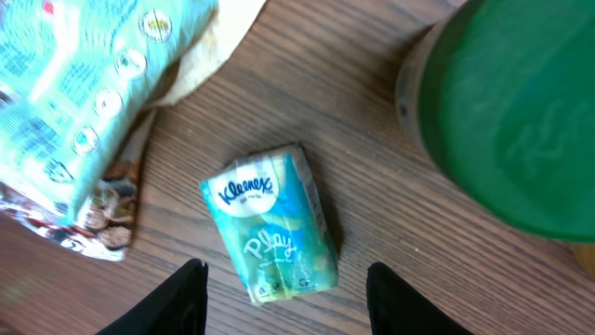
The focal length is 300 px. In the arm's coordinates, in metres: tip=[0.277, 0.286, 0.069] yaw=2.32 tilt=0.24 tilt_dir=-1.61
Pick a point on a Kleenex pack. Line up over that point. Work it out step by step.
Kleenex pack: pixel (261, 195)
Spot straight below the gripper: (314, 210)
Error right in the picture ≈ -0.026 m
Error up in the picture ≈ 0.006 m
Picture right, in the arm's axes = (cos(yaw), sin(yaw)) = (cos(2.32), sin(2.32)) = (-0.681, 0.732)
Picture up, in the arm's axes = (-sin(yaw), cos(yaw)) = (-0.732, -0.681)
Move = error right × picture right + error up × picture up = -0.026 × (-0.681, 0.732) + 0.006 × (-0.732, -0.681) = (0.013, -0.023) m
New position = tip + move = (0.277, 0.286) + (0.013, -0.023) = (0.290, 0.263) m
Distance to move = √(0.013² + (-0.023)²) = 0.026 m
Lined up already (within 0.02 m)? 0.026 ≥ 0.02, so no
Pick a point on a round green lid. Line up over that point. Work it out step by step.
Round green lid: pixel (507, 98)
Spot straight below the gripper: (314, 210)
Error right in the picture ≈ 0.047 m
Error up in the picture ≈ 0.055 m
Picture right, in the arm's axes = (cos(yaw), sin(yaw)) = (cos(2.32), sin(2.32)) = (-0.681, 0.732)
Picture up, in the arm's axes = (-sin(yaw), cos(yaw)) = (-0.732, -0.681)
Move = error right × picture right + error up × picture up = 0.047 × (-0.681, 0.732) + 0.055 × (-0.732, -0.681) = (-0.072, -0.003) m
New position = tip + move = (0.277, 0.286) + (-0.072, -0.003) = (0.205, 0.283) m
Distance to move = √((-0.072)² + (-0.003)²) = 0.072 m
Lined up already (within 0.02 m)? 0.072 ≥ 0.02, so no
